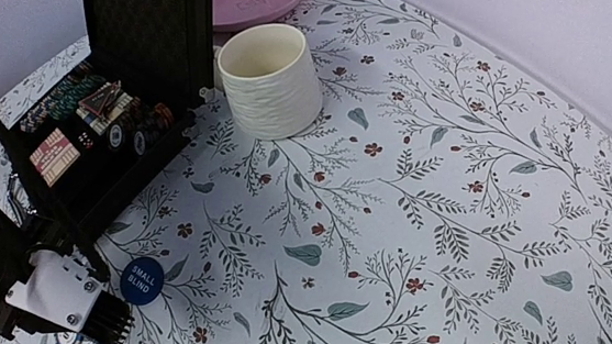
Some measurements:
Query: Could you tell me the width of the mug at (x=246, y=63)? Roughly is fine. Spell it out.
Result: Nine centimetres
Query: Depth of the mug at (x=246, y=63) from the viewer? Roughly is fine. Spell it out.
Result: Thirty-eight centimetres
